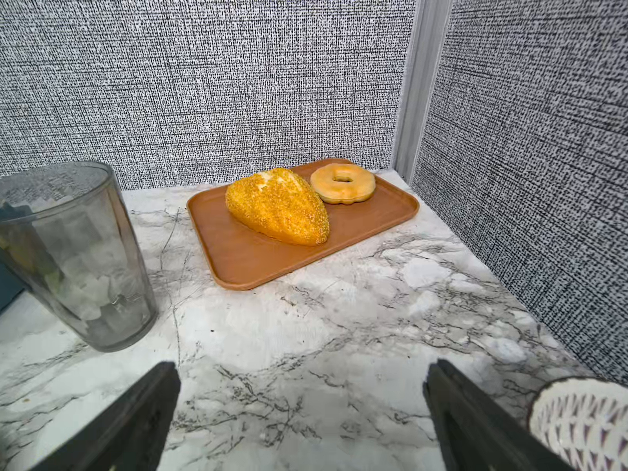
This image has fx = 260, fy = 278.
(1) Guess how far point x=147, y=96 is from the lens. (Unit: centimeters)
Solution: 38.8
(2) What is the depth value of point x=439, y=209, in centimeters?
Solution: 47.5
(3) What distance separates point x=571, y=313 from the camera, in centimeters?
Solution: 28.2
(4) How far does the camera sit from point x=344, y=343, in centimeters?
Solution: 24.0
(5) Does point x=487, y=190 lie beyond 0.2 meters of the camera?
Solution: yes
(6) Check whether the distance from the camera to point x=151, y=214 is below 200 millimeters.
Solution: no
